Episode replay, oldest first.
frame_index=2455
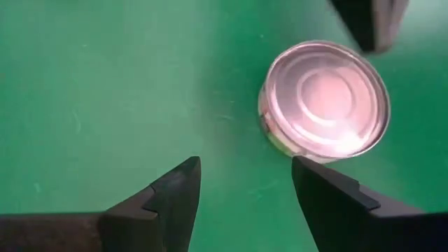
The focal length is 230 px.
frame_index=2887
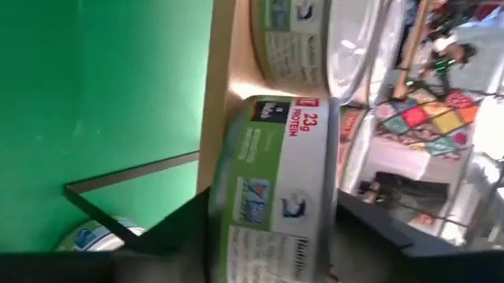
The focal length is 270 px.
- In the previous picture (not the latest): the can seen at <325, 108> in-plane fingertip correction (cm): 5.4 right and 1.4 up
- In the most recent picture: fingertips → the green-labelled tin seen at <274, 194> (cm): 3.1
